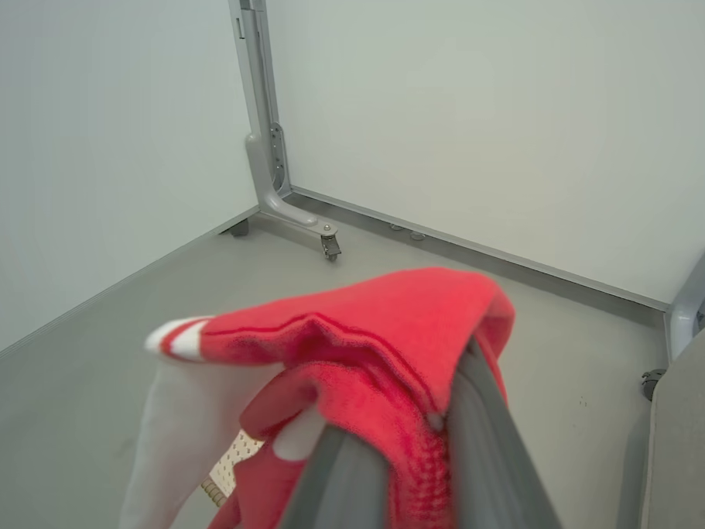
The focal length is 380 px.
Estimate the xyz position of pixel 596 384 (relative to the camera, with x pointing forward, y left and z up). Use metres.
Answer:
(0.609, -0.425, -0.212)

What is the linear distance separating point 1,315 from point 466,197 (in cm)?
80.6

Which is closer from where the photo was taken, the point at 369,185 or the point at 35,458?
the point at 35,458

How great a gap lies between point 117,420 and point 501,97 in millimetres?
818

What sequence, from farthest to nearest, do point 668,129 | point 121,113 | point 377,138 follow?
1. point 377,138
2. point 121,113
3. point 668,129

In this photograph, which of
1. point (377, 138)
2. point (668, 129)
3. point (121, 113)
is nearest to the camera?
point (668, 129)

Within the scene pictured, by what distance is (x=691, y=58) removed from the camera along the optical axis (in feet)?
1.542

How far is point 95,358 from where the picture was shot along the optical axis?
0.715 metres

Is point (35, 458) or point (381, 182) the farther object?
point (381, 182)

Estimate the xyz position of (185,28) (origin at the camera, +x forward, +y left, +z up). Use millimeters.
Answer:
(669, 281, 399)

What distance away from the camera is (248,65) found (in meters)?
0.802

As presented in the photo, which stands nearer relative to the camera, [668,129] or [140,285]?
[668,129]

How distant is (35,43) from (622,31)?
811 mm

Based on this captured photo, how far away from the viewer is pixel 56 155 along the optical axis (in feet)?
1.934

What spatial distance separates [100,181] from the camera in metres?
0.652

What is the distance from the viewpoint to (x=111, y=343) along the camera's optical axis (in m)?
0.743

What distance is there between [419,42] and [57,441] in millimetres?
864

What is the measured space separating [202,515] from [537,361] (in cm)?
56.7

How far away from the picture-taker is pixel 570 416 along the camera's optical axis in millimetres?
566

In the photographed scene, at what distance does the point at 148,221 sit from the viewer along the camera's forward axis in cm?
74.1

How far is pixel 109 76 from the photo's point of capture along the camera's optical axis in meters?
0.608

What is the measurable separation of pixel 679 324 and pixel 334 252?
705 mm

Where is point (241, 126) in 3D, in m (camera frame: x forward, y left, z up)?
(0.837, 0.232, 0.292)
